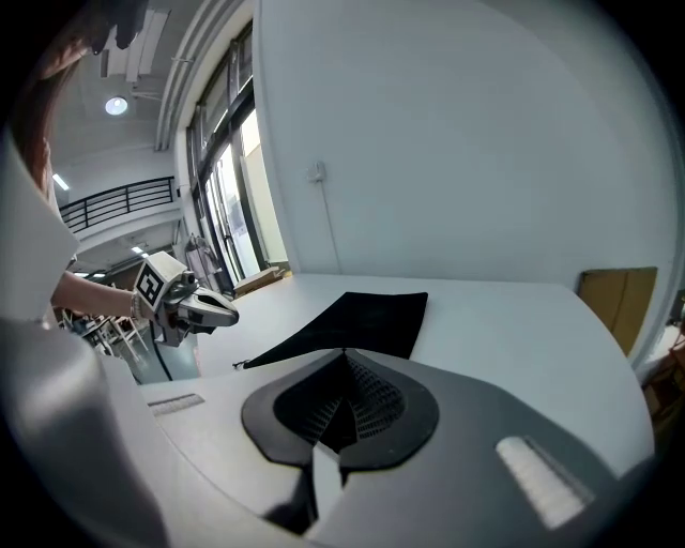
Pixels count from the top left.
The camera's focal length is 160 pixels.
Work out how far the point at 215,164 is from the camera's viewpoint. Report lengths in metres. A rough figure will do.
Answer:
1.94 metres
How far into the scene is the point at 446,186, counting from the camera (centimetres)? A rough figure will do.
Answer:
46 centimetres
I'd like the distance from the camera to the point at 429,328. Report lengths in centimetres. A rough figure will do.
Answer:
27 centimetres
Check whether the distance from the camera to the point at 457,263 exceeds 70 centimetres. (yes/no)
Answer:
No
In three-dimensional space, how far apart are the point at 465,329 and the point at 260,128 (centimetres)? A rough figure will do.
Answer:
139 centimetres
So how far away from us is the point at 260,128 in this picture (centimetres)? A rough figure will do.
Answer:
79 centimetres
